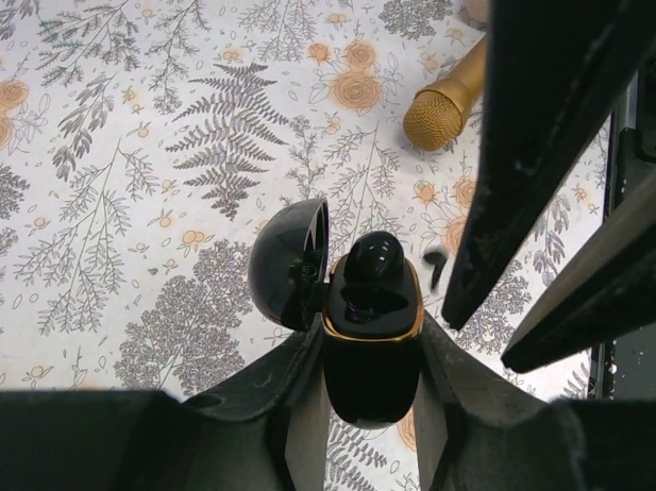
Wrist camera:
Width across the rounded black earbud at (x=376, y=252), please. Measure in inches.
0.5 inches.
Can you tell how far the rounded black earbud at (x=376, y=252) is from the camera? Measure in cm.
11.3 centimetres.
